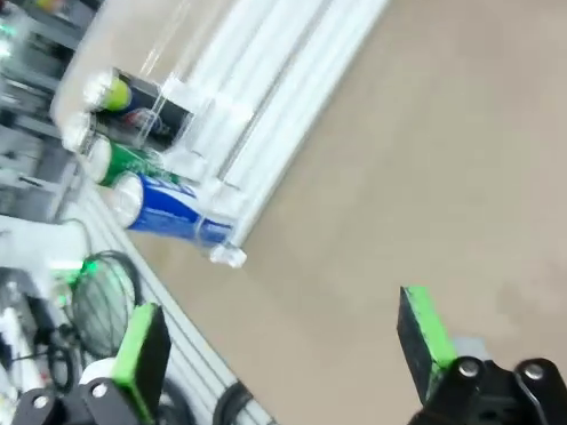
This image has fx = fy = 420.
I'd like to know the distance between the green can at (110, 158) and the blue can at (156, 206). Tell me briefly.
Somewhere around 8.3 cm.
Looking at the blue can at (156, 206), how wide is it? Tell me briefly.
My estimate is 5.0 cm.
